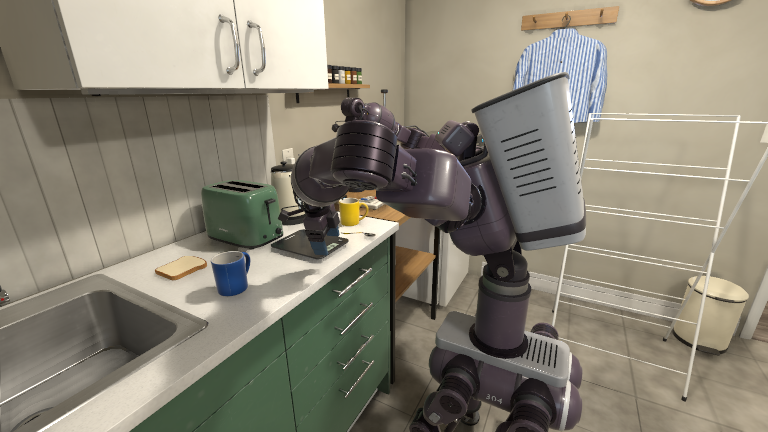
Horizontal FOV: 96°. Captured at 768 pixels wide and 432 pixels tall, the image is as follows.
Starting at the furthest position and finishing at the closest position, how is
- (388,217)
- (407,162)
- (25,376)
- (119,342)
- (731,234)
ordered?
(731,234) → (388,217) → (119,342) → (25,376) → (407,162)

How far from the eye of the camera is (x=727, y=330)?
6.207 feet

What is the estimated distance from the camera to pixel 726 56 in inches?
69.33

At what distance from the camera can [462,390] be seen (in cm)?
106.5

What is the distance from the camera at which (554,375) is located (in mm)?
1044

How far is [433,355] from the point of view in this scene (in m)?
1.218

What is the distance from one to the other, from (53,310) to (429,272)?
1.830 m

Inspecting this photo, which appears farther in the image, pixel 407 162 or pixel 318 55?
pixel 318 55

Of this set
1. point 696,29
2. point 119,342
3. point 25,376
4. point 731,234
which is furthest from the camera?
point 731,234

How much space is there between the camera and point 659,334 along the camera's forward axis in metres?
2.109

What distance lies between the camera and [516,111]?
808 mm

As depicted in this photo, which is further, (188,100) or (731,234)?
(731,234)

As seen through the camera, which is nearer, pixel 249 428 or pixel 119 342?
pixel 249 428

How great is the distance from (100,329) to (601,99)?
2.486 m

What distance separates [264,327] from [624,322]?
234.5 centimetres

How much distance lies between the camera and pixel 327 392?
1.189m

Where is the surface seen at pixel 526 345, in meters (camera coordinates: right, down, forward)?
(0.476, 0.432, 1.153)

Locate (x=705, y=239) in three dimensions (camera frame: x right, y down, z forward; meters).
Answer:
(1.886, 0.138, 2.026)

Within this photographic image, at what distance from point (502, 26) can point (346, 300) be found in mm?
2001

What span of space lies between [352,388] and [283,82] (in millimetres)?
1094

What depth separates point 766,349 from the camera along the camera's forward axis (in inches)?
77.93

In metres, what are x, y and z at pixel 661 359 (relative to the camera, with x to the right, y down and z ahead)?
(1.537, 0.795, 1.913)

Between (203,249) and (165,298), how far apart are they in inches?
11.82
